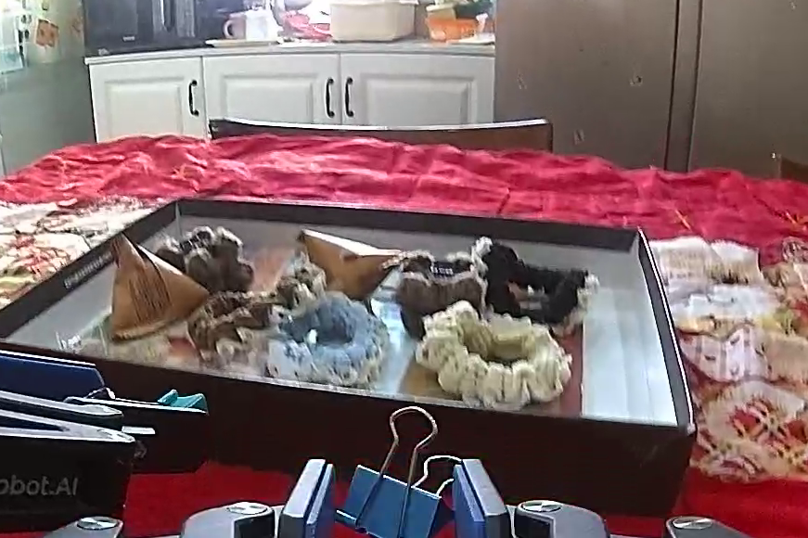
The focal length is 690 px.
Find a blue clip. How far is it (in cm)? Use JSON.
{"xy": [397, 514], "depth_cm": 13.7}
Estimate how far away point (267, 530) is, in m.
0.096
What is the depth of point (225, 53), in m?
1.949
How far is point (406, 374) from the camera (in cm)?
32.6
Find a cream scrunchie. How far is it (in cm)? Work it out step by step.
Pixel: (510, 376)
Edge pixels: (422, 340), (567, 382)
Size in pixels = √((567 − 422)² + (382 − 340)²) = 151 px
Real size ≈ 6.8 cm
Depth = focal length × real size / size in pixels = 690 × 6.8 / 151 = 31.1 cm
